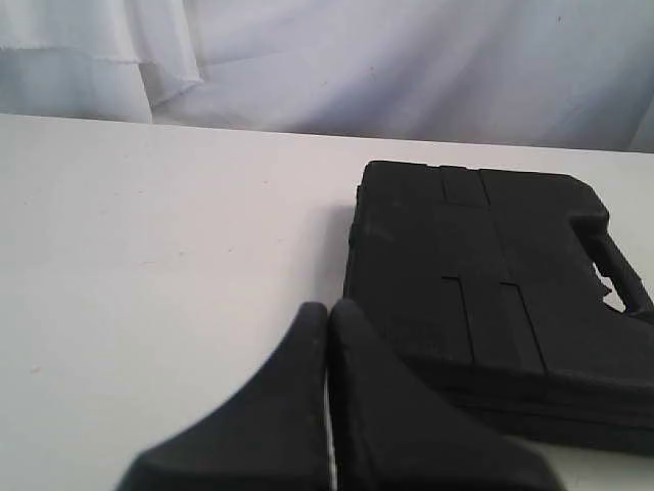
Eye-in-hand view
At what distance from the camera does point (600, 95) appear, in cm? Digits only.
79.2
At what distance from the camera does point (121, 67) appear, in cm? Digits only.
75.7
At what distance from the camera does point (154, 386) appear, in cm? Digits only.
33.6
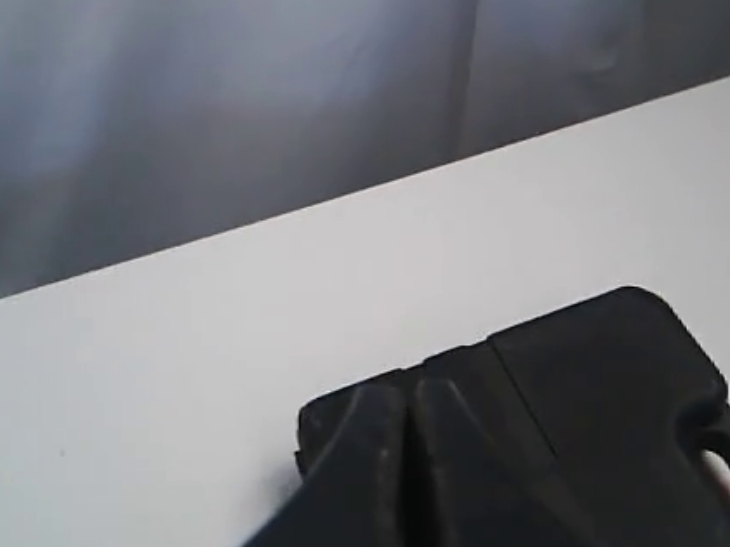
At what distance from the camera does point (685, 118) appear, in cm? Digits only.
63.0
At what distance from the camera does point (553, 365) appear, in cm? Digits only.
43.9
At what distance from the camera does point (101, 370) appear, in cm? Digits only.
53.5
